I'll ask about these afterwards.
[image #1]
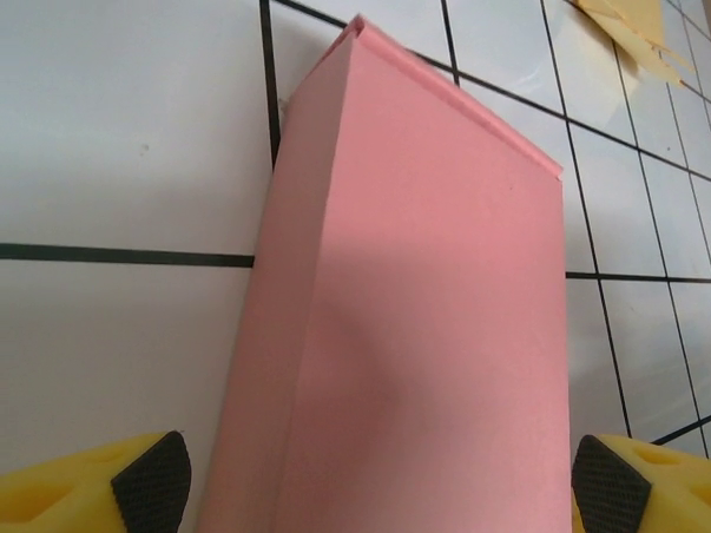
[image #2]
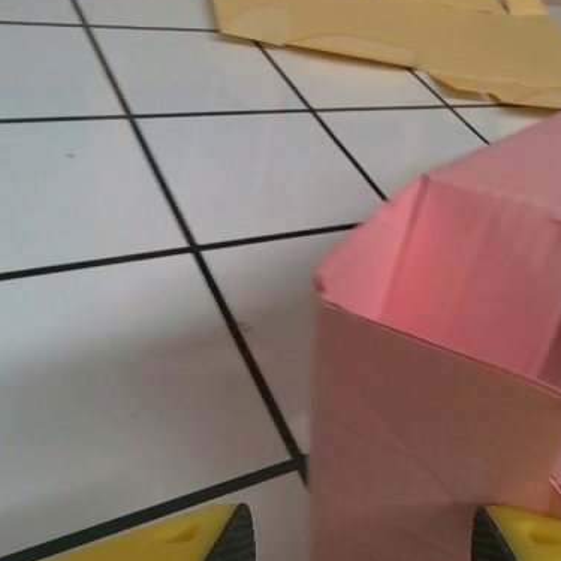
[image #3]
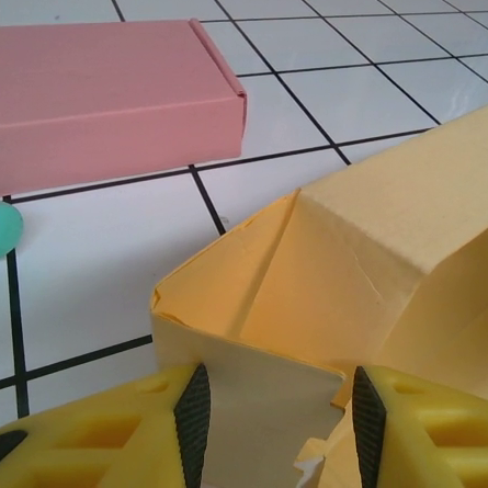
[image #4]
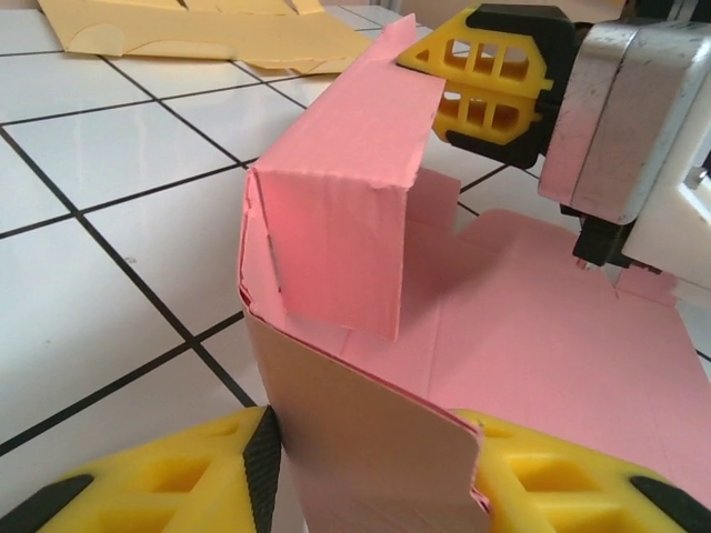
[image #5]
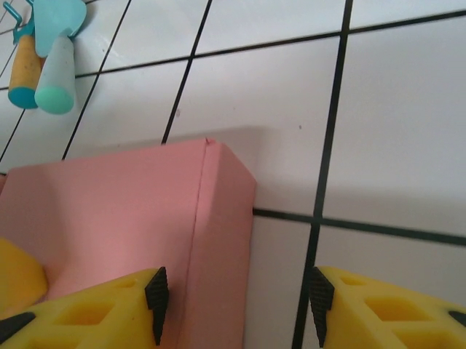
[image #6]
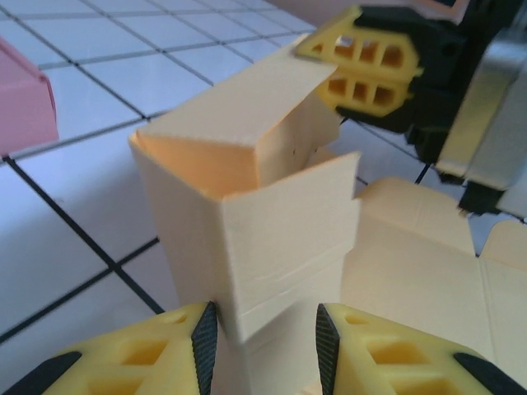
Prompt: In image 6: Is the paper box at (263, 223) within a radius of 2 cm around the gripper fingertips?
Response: No

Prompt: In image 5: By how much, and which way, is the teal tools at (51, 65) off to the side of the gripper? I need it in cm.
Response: Left by 14.9 cm

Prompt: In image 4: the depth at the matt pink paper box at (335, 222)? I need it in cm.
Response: About 10.5 cm

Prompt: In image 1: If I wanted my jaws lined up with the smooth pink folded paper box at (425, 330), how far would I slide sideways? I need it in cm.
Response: Right by 1.2 cm

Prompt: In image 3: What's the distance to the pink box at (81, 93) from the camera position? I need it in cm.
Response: About 22.7 cm

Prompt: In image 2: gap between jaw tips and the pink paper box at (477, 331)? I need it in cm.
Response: About 4.3 cm

